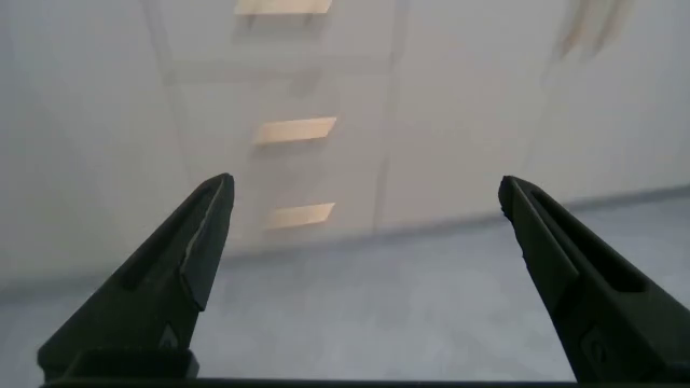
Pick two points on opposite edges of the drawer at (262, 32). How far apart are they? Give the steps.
Physical size ≈ 37.2 cm
Endpoints: (165, 32), (391, 32)
Apparent size = 391 − 165 = 226 px
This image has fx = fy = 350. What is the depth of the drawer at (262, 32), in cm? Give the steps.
Depth = focal length × physical size / apparent size = 350 × 37.2 / 226 = 57.6 cm
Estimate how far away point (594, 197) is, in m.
1.094
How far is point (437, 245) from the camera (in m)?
1.029
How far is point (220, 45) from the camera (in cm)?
56.5
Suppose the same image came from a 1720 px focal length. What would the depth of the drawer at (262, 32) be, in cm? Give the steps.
Depth = focal length × physical size / apparent size = 1720 × 37.2 / 226 = 283.1 cm
